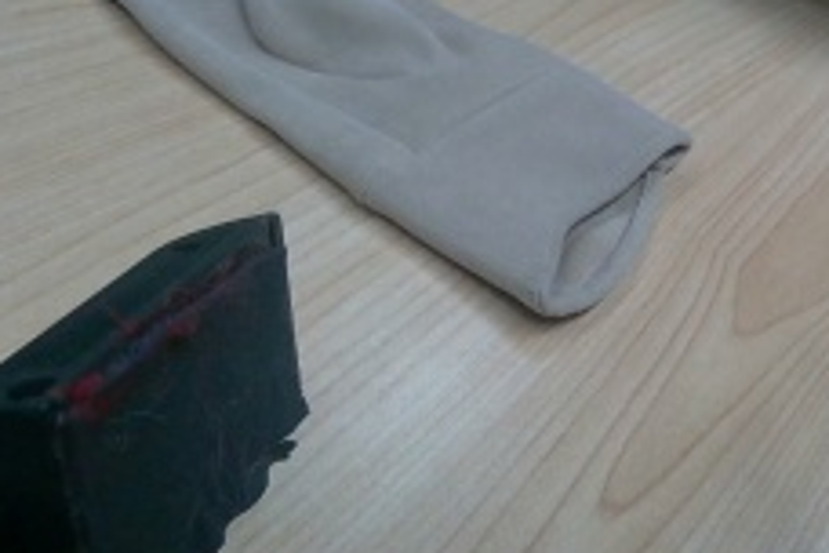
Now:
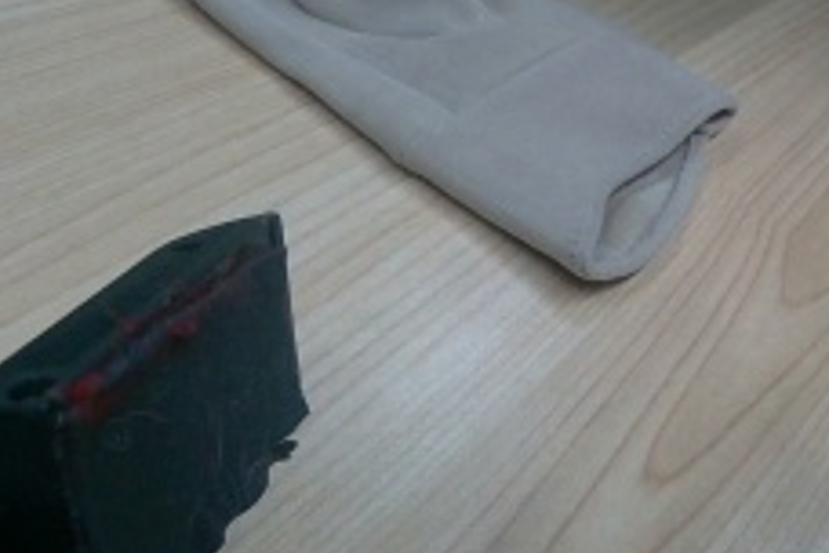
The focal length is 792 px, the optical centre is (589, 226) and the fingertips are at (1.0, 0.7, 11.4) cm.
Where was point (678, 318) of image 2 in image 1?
[633, 350]
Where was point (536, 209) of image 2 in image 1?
[495, 246]
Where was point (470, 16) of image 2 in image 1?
[431, 56]
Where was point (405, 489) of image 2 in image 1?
[368, 524]
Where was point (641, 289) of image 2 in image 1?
[598, 323]
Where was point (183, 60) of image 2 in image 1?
[147, 102]
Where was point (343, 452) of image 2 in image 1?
[307, 490]
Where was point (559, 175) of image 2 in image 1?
[518, 213]
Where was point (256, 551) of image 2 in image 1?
out of view
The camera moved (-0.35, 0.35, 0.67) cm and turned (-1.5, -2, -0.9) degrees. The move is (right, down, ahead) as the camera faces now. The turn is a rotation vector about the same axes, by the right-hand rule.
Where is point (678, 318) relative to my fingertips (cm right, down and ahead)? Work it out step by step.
In image 1: (633, 350)
Lens distortion: small
Corrected for the turn = (633, 350) rotated by (1.5, 2, 0.9) degrees = (659, 330)
Disparity in x = 659 - 678 = -19 px
Pixels from centre = 659 - 589 = 70 px
Depth = (focal length * move right - pixels from centre * move ahead) / disparity = (792 * (-0.35) - 70 * 0.67) / (-19) = (-277.2 - 46.9) / (-19) = -324.1 / (-19) = 17.1 cm
Right of the camera = (x - centre x) * depth / focal length = (678 - 589) * 17.1 / 792 = 1.9 cm
Down from the camera = (y - centre y) * depth / focal length = (318 - 226) * 17.1 / 792 = 2.0 cm
Offset = (right, down, depth) - fingertips = (1.9, 2.0, 17.1) - (1.0, 0.7, 11.4) = (0.9, 1.3, 5.7) cm
Between the fingers? no
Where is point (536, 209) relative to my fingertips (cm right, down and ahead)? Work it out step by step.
In image 1: (495, 246)
Lens distortion: small
Corrected for the turn = (495, 246) rotated by (1.5, 2, 0.9) degrees = (523, 224)
Disparity in y = 224 - 209 = 15 px
Pixels from centre = 224 - 226 = -2 px
Depth = (focal length * move down - pixels from centre * move ahead) / disparity = (792 * 0.35 - (-2) * 0.67) / 15 = (277.2 - (-1.34)) / 15 = 278.54 / 15 = 18.6 cm
Right of the camera = (x - centre x) * depth / focal length = (536 - 589) * 18.6 / 792 = -1.2 cm
Down from the camera = (y - centre y) * depth / focal length = (209 - 226) * 18.6 / 792 = -0.4 cm
Offset = (right, down, depth) - fingertips = (-1.2, -0.4, 18.6) - (1.0, 0.7, 11.4) = (-2.2, -1.1, 7.2) cm
Between the fingers? no
